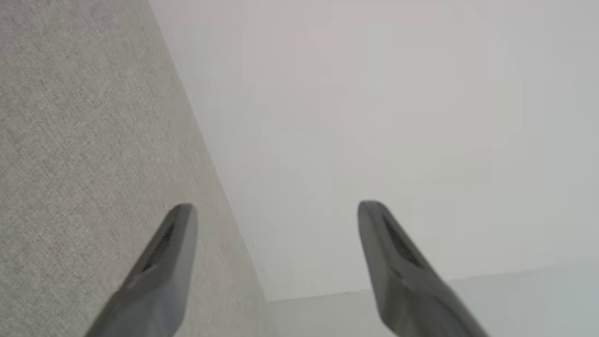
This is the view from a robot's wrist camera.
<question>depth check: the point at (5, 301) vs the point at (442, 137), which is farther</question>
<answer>the point at (442, 137)</answer>
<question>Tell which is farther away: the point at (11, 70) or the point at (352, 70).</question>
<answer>the point at (352, 70)</answer>
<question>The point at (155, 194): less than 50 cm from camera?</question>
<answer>yes</answer>
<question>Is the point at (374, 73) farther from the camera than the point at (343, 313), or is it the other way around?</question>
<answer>the point at (343, 313)</answer>
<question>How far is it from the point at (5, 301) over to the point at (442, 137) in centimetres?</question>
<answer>roughly 56.9 cm</answer>
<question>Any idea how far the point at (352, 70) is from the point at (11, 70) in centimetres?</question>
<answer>roughly 44.3 cm</answer>
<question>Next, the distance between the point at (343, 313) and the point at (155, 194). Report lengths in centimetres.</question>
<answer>roughly 70.0 cm</answer>
